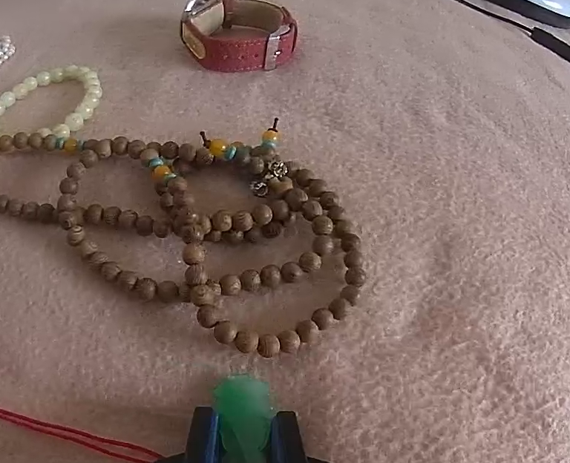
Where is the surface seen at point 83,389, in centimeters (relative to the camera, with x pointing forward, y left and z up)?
(11.3, 5.6, -4.3)

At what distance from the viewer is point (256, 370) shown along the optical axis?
124mm

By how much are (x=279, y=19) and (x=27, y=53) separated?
0.14 metres

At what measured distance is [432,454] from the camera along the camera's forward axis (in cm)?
11.4

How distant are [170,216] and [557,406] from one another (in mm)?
148

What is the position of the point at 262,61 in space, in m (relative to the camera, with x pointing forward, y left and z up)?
(0.211, 0.009, 0.083)

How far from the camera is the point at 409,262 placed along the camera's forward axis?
0.15 m

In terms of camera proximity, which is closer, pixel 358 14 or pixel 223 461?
pixel 223 461

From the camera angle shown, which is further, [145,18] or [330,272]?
[145,18]

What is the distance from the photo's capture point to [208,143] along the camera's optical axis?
149 mm

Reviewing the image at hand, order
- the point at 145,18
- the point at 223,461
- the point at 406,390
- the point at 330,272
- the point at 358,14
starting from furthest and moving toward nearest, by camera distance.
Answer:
the point at 358,14
the point at 145,18
the point at 330,272
the point at 406,390
the point at 223,461

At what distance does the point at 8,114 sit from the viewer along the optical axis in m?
0.18

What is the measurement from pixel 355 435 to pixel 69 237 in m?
0.11

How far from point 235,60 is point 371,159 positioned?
80 millimetres

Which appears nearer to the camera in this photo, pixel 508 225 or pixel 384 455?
pixel 384 455

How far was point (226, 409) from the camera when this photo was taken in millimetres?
108

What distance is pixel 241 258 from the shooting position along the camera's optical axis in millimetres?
145

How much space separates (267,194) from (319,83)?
0.280 ft

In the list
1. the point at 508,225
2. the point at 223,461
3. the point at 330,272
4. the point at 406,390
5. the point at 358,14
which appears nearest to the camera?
the point at 223,461

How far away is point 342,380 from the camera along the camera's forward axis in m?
0.12

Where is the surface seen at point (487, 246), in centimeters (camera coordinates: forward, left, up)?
(16.4, -7.9, -0.4)

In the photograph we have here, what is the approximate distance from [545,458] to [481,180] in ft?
0.38

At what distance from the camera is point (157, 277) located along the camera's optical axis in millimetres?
137
